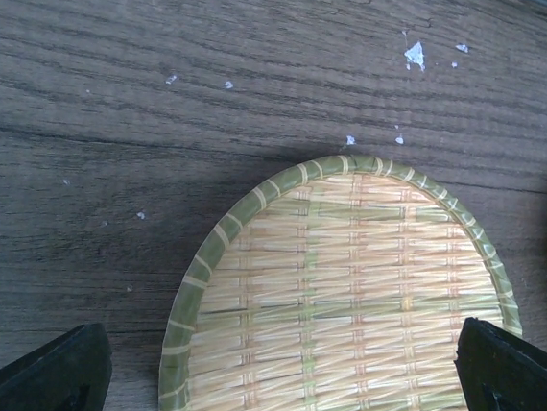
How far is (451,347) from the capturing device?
18.4cm

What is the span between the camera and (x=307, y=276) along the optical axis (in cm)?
16.3

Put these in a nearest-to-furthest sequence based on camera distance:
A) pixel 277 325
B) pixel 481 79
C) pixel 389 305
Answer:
pixel 277 325 < pixel 389 305 < pixel 481 79

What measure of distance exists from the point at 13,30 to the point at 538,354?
197 millimetres

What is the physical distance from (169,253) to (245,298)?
0.121 ft

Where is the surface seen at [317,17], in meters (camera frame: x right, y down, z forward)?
(0.024, -0.102, 0.203)

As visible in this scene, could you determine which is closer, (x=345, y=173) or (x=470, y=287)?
(x=345, y=173)

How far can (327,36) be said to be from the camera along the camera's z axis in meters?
0.204

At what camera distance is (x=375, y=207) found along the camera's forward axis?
176 millimetres

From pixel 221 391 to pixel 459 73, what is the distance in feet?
0.751

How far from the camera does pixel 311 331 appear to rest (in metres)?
0.161

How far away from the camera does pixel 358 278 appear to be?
0.173 m

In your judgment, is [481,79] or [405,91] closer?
[405,91]

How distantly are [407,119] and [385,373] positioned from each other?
13.7 cm

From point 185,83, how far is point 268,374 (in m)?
0.130

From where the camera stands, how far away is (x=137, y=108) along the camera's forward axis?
0.528 feet

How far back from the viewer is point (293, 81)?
0.191 meters

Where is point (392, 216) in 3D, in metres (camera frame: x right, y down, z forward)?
(0.057, 0.005, 0.179)

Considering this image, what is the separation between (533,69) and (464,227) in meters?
0.163

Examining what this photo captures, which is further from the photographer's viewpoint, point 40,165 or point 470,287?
point 470,287

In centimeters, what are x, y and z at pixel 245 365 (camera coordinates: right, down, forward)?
(-1.1, 6.2, 14.5)

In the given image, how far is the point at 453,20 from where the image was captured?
0.800 feet

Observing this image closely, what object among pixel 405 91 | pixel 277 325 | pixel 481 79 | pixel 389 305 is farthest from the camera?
pixel 481 79
